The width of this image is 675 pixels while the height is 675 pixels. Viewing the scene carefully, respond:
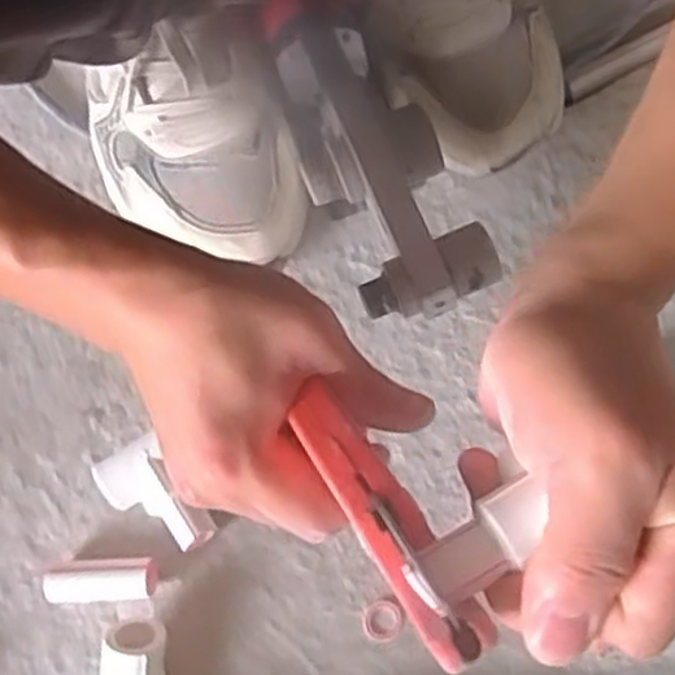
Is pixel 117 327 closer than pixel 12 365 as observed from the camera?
Yes

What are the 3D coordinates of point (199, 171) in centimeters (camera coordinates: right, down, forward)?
(-7.5, -9.4, 50.3)

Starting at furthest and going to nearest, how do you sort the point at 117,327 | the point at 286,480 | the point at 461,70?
the point at 461,70
the point at 117,327
the point at 286,480

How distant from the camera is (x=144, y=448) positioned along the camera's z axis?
48.0 cm

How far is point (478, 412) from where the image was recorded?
1.613 ft

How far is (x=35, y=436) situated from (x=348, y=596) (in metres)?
0.202

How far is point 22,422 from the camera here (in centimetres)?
52.8

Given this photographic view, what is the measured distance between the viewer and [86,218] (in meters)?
0.360

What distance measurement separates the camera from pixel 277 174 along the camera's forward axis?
0.506 metres

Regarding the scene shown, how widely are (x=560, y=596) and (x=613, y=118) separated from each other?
38.5cm

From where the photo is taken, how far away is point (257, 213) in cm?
49.7

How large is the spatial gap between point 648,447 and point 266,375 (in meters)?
0.154

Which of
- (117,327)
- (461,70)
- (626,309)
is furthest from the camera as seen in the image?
(461,70)

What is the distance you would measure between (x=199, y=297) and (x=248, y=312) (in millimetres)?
20

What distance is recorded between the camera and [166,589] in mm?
486

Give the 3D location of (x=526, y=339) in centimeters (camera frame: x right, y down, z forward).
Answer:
(5.8, 0.1, 25.4)

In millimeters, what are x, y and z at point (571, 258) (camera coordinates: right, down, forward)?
(76, -25, 268)

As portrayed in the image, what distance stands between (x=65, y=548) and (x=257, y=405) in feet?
0.753

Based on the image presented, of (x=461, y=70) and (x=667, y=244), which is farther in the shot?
(x=461, y=70)

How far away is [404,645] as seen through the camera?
0.463 metres

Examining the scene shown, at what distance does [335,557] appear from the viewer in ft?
1.567

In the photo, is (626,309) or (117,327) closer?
(626,309)

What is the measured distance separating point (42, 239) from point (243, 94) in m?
0.190
